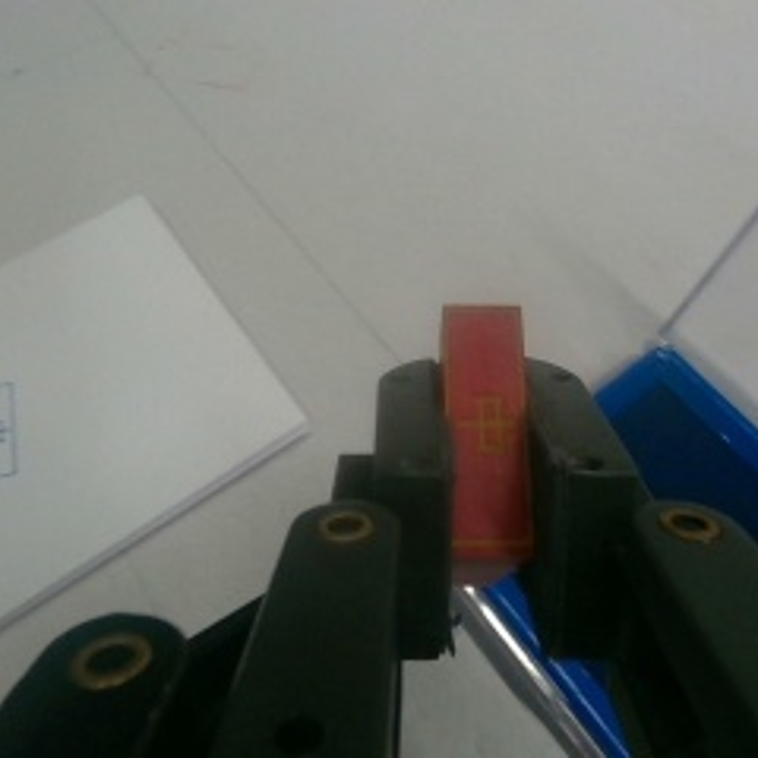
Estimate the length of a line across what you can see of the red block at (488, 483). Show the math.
Physical size ≈ 3.8 cm
Endpoints: (481, 309), (493, 580)
Apparent size = sqrt((493 - 481)^2 + (580 - 309)^2) = 271 px
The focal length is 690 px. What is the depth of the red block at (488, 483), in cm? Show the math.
Distance = focal length * physical size / apparent size = 690 * 3.8 / 271 = 9.7 cm
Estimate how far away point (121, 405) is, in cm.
19.6
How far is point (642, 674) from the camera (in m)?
0.069
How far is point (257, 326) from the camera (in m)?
0.212
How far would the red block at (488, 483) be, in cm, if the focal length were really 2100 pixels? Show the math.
Distance = focal length * physical size / apparent size = 2100 * 3.8 / 271 = 29.4 cm
